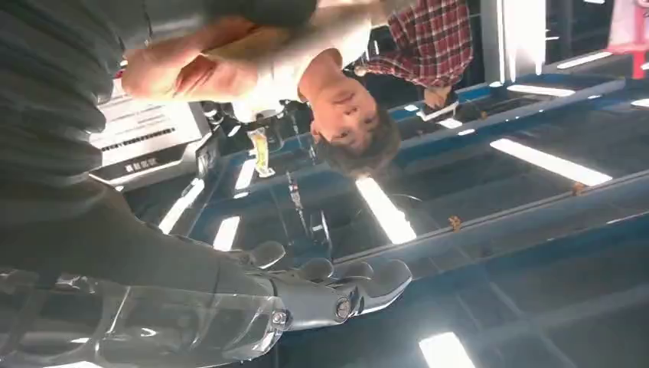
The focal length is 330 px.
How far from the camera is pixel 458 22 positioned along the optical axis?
1.87 m

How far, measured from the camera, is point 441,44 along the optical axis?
190.9cm

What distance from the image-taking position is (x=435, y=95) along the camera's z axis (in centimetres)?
208.8
